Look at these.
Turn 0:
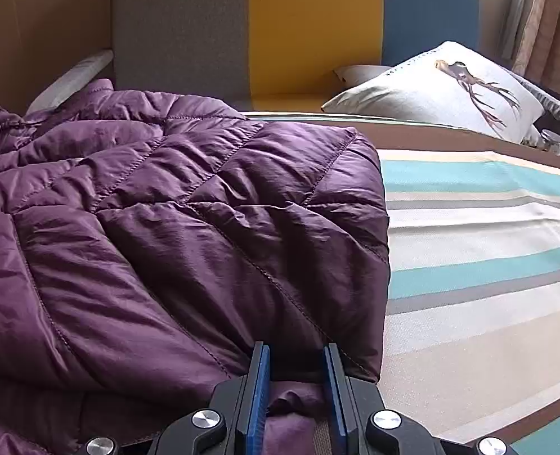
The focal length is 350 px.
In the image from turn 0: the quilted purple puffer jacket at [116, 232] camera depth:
132 millimeters
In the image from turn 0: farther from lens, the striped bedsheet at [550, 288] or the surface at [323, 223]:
the striped bedsheet at [550, 288]
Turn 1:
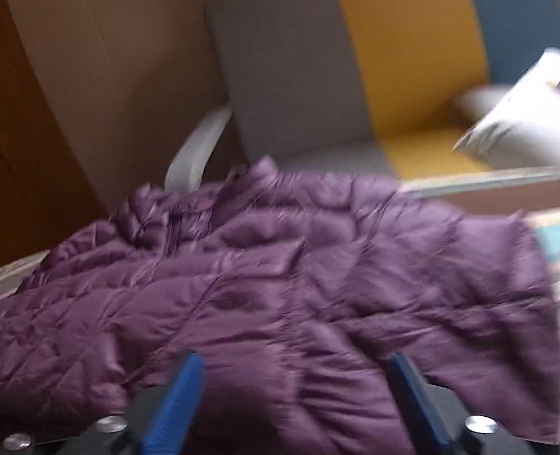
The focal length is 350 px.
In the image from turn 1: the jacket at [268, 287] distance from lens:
201 millimeters
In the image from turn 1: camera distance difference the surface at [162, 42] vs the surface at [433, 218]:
899 millimeters
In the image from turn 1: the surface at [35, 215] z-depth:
1186 millimeters
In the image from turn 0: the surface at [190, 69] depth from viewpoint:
841 millimeters
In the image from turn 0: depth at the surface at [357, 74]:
812 millimeters
